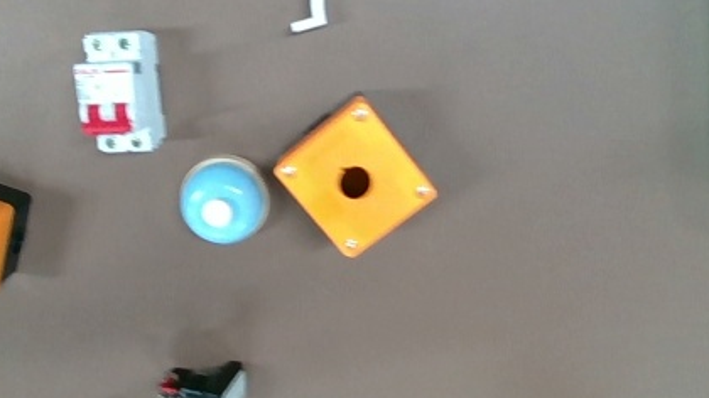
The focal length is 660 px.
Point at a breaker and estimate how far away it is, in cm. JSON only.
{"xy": [119, 95], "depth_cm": 40.9}
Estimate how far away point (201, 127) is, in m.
0.476
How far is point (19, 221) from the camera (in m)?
0.492
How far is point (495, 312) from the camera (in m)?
0.511
